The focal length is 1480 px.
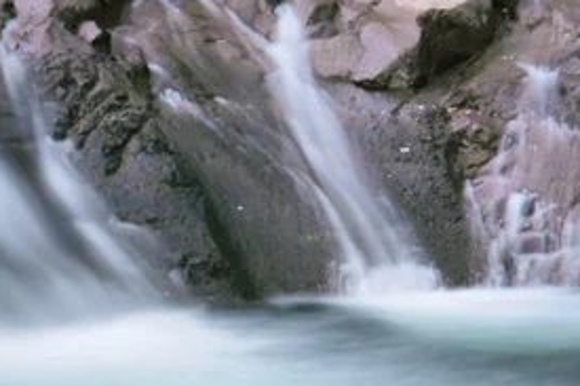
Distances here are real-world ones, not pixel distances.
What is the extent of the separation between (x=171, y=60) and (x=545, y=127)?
2138mm

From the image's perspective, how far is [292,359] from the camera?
21.3 feet

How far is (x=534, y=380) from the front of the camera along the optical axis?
6343 mm

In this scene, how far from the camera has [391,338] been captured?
688cm

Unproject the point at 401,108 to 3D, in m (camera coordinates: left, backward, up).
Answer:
(-0.63, -8.51, 0.48)

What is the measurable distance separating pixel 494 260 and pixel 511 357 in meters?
1.34

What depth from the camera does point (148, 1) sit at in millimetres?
9027

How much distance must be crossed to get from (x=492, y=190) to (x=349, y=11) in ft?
5.46

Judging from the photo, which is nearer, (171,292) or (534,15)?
(171,292)

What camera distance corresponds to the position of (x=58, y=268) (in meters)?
7.07

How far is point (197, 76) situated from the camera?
335 inches

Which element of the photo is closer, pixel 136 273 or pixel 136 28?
pixel 136 273

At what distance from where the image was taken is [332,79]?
28.6 ft

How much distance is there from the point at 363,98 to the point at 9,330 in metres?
2.82

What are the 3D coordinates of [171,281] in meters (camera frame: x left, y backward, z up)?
(0.58, -7.21, -0.43)

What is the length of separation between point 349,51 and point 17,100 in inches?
79.8

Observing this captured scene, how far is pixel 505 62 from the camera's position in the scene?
8814 millimetres

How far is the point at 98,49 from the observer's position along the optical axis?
8.31 meters

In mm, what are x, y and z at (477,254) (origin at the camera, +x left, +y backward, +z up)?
(-990, -7928, -325)

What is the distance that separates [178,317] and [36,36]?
214 cm
